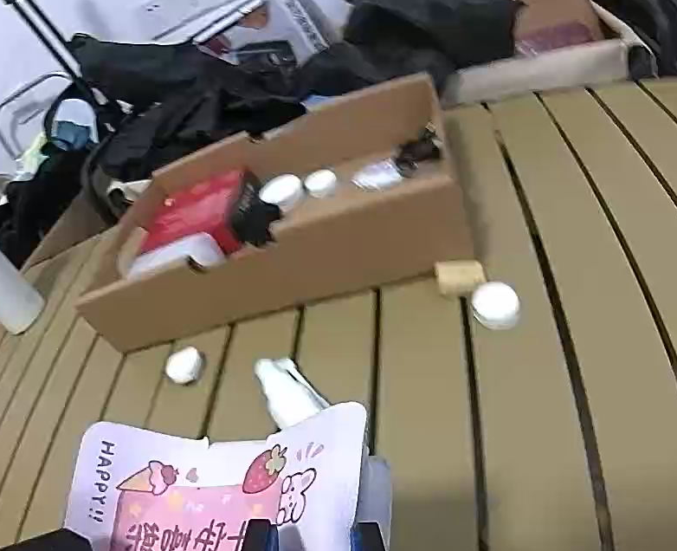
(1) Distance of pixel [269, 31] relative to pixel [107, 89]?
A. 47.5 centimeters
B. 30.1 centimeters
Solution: B.
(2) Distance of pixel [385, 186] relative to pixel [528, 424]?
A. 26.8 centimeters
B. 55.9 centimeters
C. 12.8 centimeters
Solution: A.
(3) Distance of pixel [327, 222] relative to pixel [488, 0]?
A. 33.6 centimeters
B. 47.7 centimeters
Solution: A.
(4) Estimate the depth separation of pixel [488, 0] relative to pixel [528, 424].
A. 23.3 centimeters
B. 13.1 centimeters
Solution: A.
